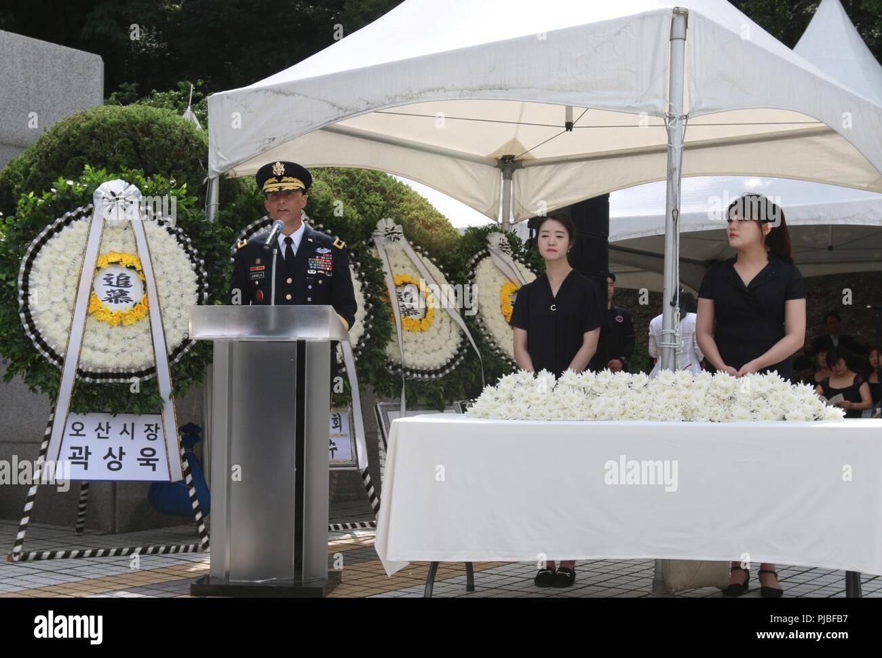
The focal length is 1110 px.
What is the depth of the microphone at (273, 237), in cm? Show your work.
Edges: (279, 220), (268, 250)
Real size parallel to the image plane ≈ 13.4 cm
Size in pixels = √((279 − 268)² + (250 − 220)²) = 32 px
Depth = focal length × real size ÷ size in pixels = 1110 × 13.4 ÷ 32 = 464.8 cm
